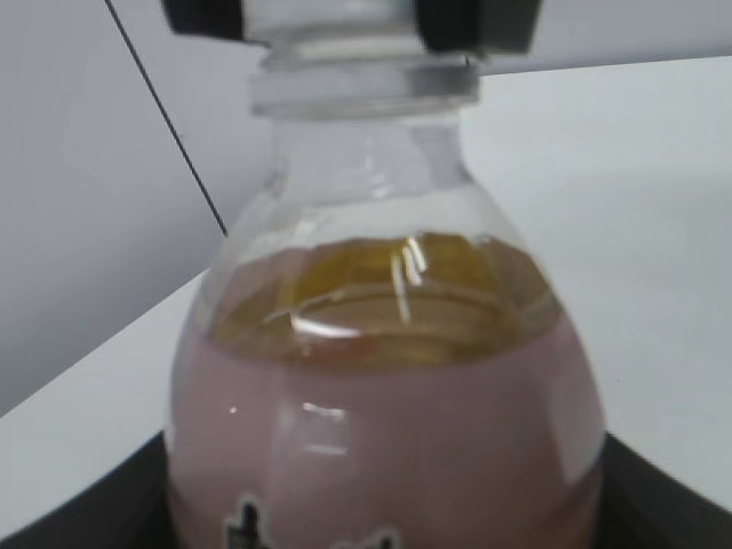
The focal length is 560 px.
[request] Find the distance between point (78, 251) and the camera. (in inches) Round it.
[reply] 20
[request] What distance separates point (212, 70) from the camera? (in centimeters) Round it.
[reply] 57
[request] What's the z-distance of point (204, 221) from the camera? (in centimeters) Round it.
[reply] 59
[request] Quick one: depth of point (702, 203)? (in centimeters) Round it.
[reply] 35
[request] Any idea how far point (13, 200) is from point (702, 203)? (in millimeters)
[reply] 498
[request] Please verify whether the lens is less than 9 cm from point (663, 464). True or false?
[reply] False
